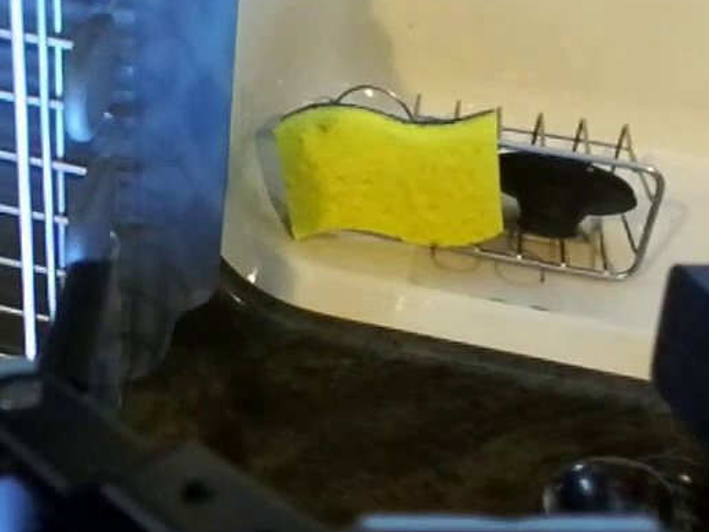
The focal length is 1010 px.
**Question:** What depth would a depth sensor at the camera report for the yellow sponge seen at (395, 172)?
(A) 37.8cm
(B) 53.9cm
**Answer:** B

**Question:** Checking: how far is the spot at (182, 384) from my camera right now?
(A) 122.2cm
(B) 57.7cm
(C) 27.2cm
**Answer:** B

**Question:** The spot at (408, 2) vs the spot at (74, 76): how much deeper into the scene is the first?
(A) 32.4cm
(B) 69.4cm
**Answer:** A

